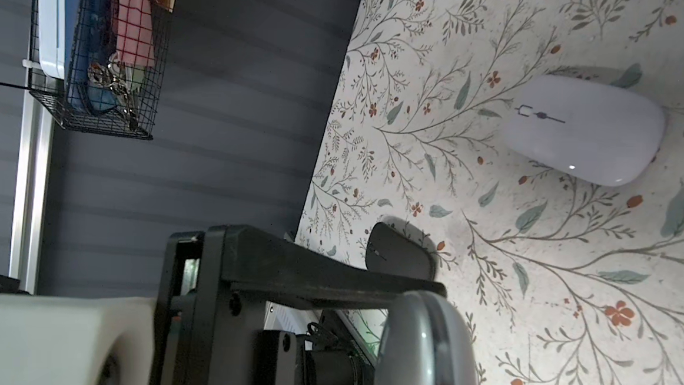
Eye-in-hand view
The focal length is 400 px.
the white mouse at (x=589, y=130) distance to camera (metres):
0.256
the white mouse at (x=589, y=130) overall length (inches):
3.9
